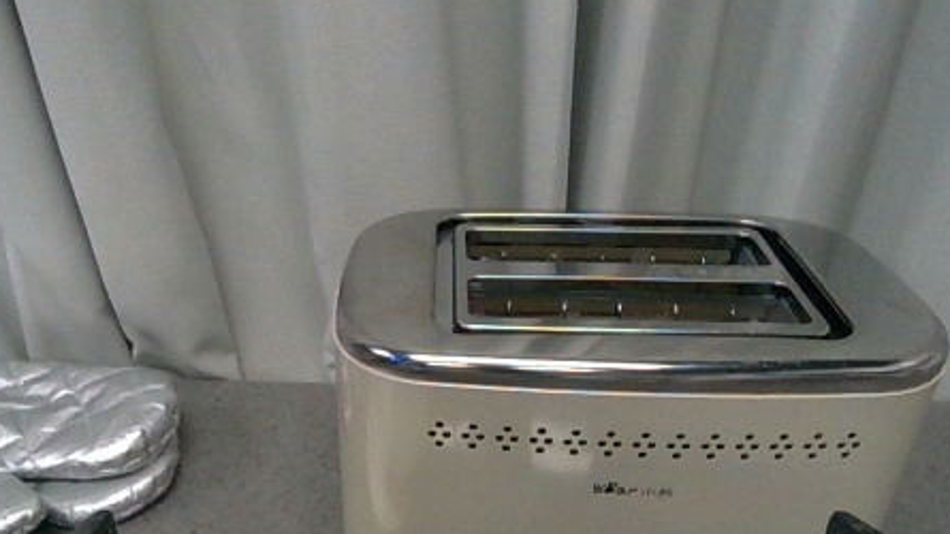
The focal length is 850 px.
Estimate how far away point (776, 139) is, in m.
0.54
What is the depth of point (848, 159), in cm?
54.1
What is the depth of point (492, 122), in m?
0.54
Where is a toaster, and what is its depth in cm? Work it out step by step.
Position in the image: (611, 419)
Edge pixels: (340, 434), (910, 443)
Apparent size = √((910 − 340)² + (443 − 434)²) = 570 px
Physical size ≈ 22.6 cm
Distance from the camera = focal length × physical size ÷ apparent size = 850 × 22.6 ÷ 570 = 33.7 cm
